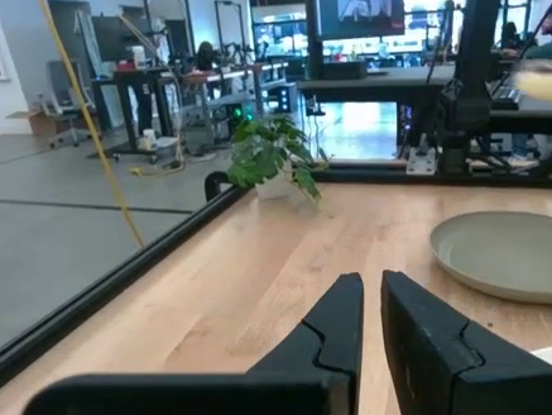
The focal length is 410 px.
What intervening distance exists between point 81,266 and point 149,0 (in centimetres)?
268.9

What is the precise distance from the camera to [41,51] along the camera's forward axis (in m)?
4.509

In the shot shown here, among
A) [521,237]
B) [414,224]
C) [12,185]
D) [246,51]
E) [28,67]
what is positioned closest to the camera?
[521,237]

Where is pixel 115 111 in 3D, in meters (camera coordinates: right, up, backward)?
(-1.475, 0.889, -4.029)

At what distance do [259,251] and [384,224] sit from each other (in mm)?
174

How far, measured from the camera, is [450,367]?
0.188ft

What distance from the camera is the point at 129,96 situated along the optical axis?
12.063 ft

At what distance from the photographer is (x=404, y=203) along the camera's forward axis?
24.12 inches

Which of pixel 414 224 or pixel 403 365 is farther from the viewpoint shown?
pixel 414 224

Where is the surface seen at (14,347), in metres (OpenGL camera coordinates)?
(-0.217, -0.117, -0.371)

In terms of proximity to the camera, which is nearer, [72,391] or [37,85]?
[72,391]

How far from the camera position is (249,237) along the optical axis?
21.89 inches

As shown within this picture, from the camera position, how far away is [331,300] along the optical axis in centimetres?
8.5

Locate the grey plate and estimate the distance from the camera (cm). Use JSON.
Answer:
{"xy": [528, 256], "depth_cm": 42.2}

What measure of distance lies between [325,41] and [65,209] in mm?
2415

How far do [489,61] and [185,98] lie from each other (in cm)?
352.4

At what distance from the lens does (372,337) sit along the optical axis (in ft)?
1.121

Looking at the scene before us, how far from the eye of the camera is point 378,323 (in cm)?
35.7
